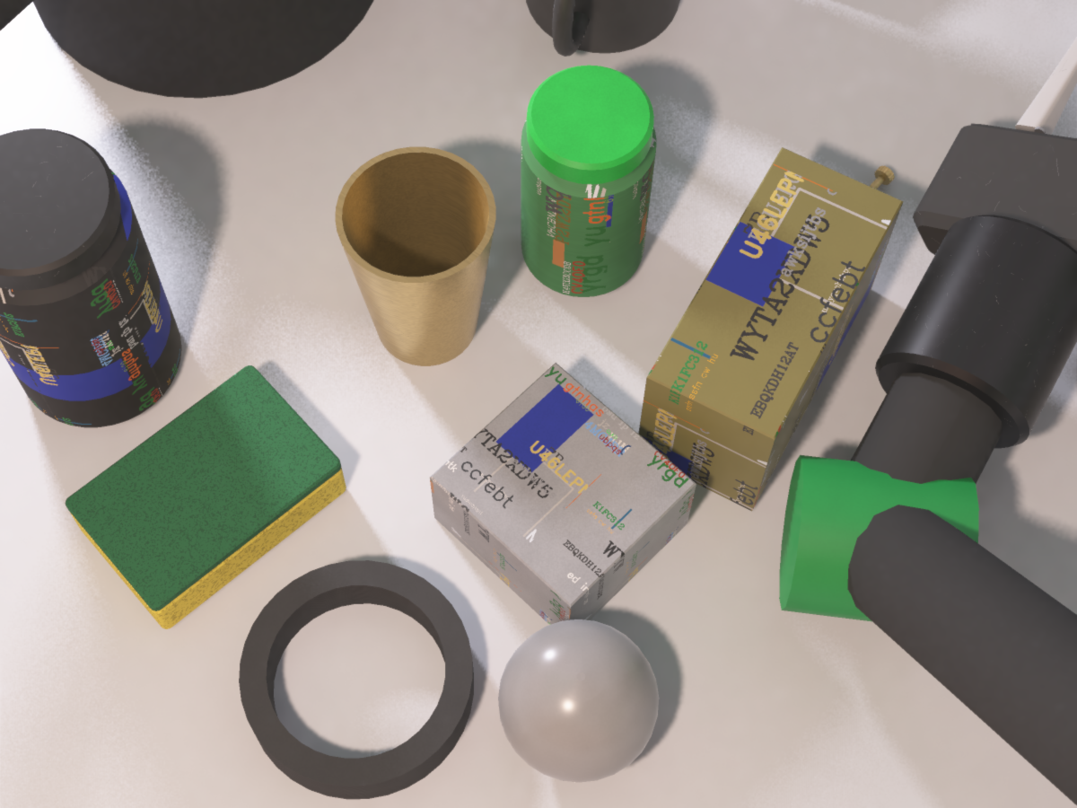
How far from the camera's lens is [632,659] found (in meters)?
0.690

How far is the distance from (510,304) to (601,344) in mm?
49

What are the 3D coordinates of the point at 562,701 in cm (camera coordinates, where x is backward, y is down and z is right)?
(-67.4, 11.8, 0.9)

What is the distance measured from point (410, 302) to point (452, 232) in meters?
0.065

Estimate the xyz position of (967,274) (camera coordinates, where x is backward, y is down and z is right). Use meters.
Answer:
(-0.722, -0.055, 0.182)

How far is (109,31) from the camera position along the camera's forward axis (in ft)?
2.750

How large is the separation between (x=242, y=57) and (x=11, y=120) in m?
0.126

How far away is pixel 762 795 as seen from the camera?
0.723m

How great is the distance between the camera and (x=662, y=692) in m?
0.742

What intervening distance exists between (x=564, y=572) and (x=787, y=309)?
0.150 meters

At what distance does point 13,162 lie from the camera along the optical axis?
2.272 ft

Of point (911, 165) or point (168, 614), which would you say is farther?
point (911, 165)

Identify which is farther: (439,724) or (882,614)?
(439,724)

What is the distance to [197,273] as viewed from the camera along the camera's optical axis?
834 millimetres

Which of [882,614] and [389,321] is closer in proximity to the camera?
[882,614]

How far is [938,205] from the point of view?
2.534ft

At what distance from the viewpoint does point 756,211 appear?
759 mm
